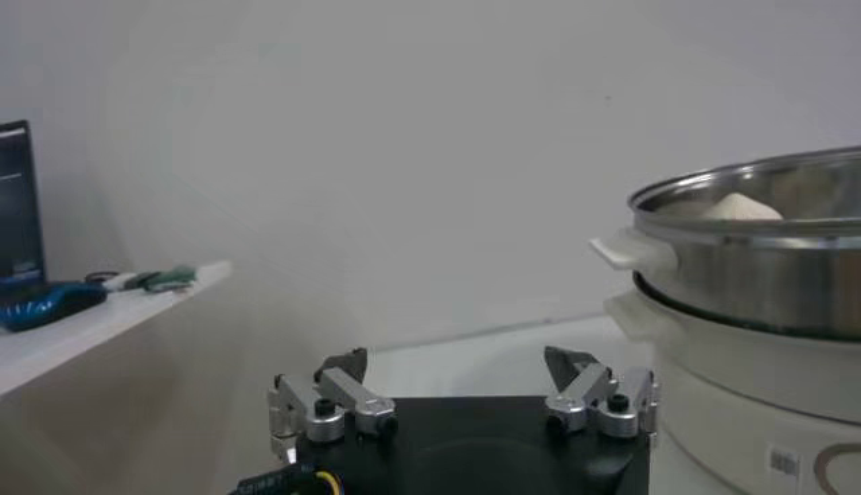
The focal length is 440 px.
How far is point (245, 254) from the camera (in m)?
0.71
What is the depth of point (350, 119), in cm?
64.6
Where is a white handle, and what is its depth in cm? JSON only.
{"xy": [628, 249], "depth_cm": 34.3}
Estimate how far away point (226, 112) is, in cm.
65.3
